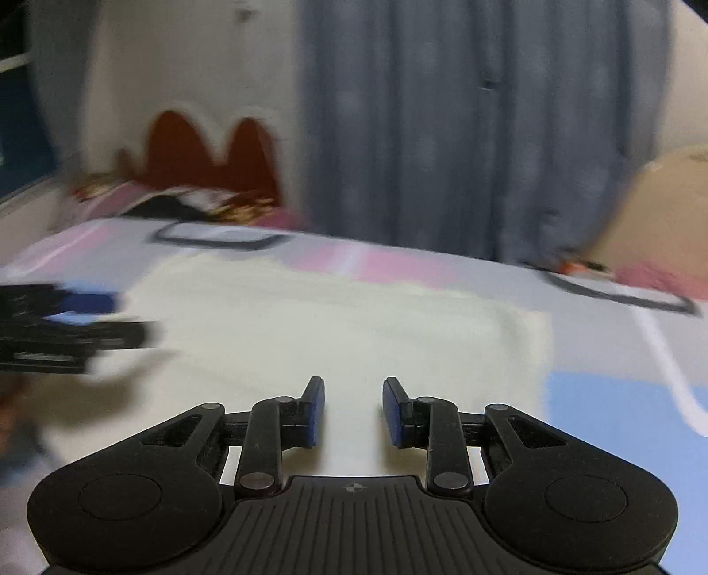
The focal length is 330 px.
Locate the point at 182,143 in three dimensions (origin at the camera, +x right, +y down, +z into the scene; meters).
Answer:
(-0.865, -0.819, 1.348)

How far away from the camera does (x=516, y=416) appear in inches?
3.16

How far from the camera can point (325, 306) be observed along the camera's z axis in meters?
0.284

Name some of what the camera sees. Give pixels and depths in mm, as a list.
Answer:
- curtain (482, 128): 939 mm

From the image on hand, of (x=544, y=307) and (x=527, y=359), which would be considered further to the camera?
(x=544, y=307)

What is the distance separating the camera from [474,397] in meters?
0.194

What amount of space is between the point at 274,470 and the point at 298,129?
4.545 feet

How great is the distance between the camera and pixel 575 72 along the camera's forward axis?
0.663 metres

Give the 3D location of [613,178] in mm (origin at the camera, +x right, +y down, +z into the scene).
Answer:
(855, -422, 776)

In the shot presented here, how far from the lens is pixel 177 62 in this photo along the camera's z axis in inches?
45.19

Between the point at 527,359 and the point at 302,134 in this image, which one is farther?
the point at 302,134

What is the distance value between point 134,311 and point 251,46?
1.392 metres

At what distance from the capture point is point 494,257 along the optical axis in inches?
44.36

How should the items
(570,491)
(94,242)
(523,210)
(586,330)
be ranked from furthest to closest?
(523,210), (94,242), (586,330), (570,491)

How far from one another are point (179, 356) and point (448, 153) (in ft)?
3.582

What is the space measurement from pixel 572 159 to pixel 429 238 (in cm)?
61.9

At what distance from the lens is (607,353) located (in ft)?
0.697

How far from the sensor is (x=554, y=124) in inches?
31.00
